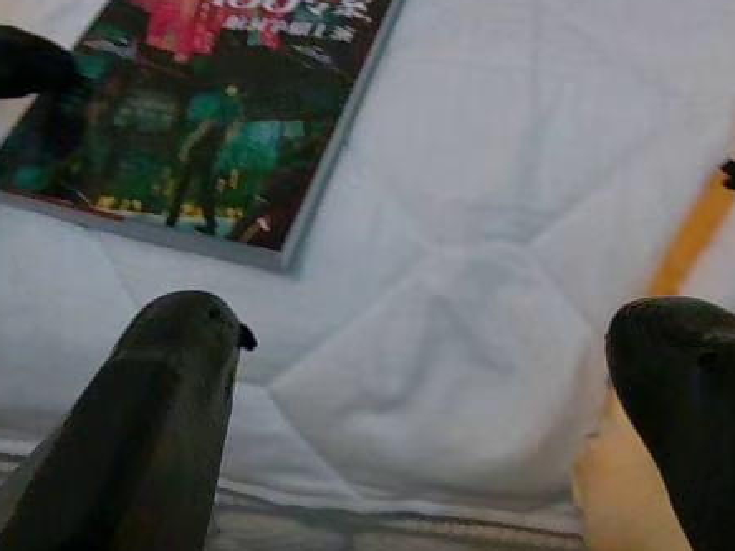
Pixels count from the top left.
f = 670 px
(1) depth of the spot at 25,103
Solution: About 307 mm.
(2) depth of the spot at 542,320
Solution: About 229 mm.
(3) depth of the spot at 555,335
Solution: About 227 mm.
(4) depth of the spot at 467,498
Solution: About 244 mm.
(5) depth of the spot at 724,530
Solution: About 75 mm.
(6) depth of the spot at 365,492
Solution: About 255 mm.
